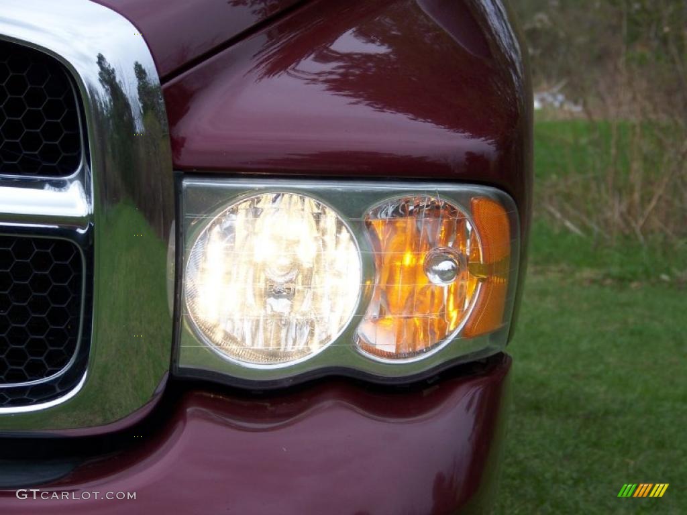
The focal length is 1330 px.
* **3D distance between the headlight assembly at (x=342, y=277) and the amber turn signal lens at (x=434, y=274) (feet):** 0.4
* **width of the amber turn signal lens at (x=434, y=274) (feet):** 0.7
